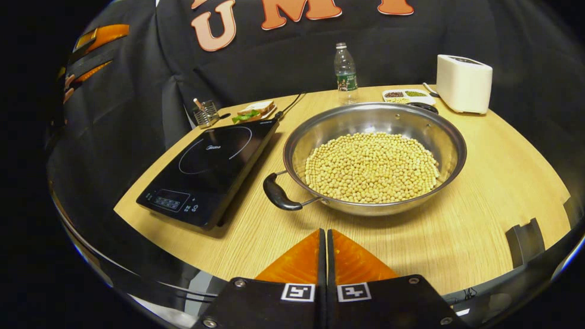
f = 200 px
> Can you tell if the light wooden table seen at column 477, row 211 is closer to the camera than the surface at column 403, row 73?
yes
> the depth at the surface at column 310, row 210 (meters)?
Close to 0.265 meters.
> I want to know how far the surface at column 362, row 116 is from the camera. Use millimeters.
Approximately 340 millimeters.
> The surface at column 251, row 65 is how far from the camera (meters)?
Close to 0.770 meters.
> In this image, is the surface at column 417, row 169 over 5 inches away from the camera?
yes
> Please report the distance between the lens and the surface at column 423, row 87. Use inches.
Estimated at 20.3 inches.
